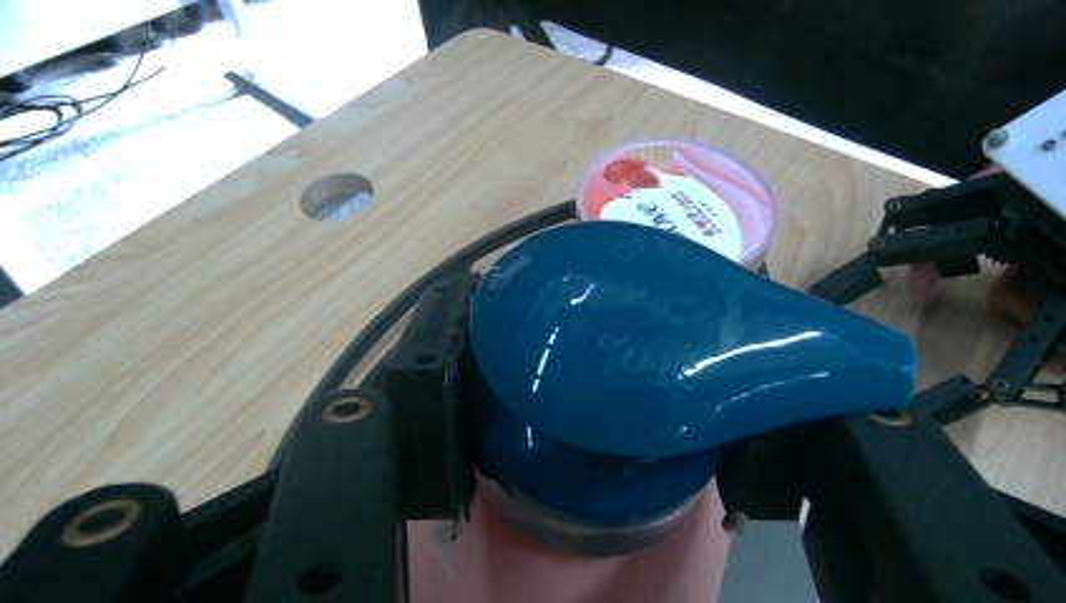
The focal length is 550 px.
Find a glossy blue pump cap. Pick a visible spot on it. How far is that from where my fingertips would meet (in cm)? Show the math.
Where the fingertips would meet: pixel (579, 338), depth ~ 11.4 cm
Glossy blue pump cap: pixel (652, 355), depth ~ 7.1 cm
Forward = object depth - fingertip depth = 7.1 - 11.4 = -4.3 cm
Right of the fingertips ~ 0.6 cm
Down from the fingertips ~ 0.0 cm
Total distance = sqrt(forward**2 + right**2 + down**2) = sqrt((-4.3)**2 + 0.6**2 + 0.0**2) = 4.3 cm
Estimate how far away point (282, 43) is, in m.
1.744
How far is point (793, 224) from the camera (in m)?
0.352
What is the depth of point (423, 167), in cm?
39.3
